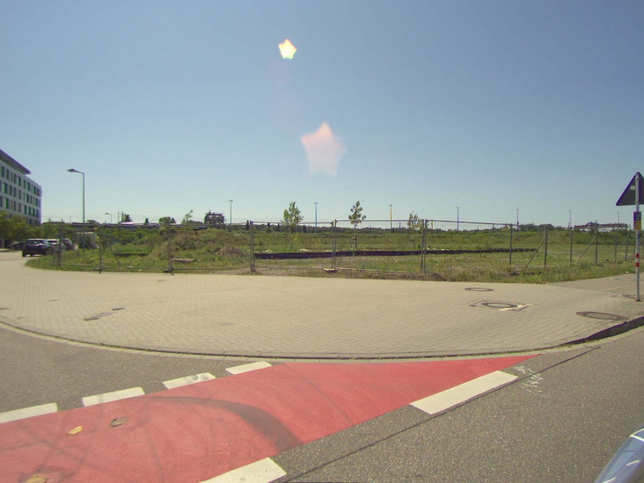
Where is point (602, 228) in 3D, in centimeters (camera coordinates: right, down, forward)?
(1536, -71, 2187)

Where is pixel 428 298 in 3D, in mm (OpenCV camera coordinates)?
(2380, 1224, 8952)

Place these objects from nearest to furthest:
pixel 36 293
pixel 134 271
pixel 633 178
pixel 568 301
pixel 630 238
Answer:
1. pixel 568 301
2. pixel 633 178
3. pixel 36 293
4. pixel 134 271
5. pixel 630 238

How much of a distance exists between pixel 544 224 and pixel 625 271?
3.66 m

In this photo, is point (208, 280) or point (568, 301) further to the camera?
point (208, 280)

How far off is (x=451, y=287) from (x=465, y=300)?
7.05 feet

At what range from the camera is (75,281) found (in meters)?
13.8

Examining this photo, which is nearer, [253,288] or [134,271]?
[253,288]

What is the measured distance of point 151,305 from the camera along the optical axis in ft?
28.6

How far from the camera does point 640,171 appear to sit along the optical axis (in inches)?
359

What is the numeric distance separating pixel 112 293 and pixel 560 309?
10824 mm

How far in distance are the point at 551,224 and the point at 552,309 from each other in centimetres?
1128

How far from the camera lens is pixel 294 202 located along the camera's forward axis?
4876 centimetres

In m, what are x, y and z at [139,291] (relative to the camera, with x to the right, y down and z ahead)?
(-5.07, 1.33, 11.12)

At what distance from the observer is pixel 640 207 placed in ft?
29.7

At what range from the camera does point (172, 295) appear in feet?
33.6

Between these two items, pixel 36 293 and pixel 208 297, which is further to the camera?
pixel 36 293

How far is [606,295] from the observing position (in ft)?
30.9

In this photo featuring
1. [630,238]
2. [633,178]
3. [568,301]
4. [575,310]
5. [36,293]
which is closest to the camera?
[575,310]

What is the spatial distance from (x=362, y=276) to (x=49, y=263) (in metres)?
15.4

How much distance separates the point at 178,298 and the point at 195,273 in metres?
5.99

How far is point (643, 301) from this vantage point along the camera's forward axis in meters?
8.51

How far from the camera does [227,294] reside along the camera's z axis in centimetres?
997
